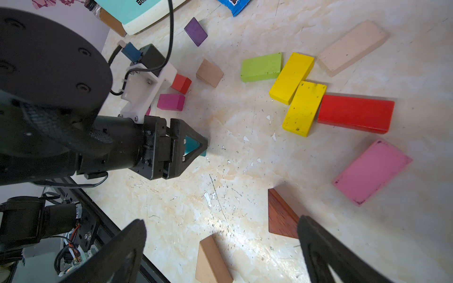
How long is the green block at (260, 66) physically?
Maybe 6.0 centimetres.
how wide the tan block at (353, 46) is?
Best guess: 3.2 centimetres.
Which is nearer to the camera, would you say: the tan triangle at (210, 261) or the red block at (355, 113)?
The red block, I think.
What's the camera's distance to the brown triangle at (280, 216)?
Around 16.9 centimetres.
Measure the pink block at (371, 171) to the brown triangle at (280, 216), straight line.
Approximately 9.6 centimetres.
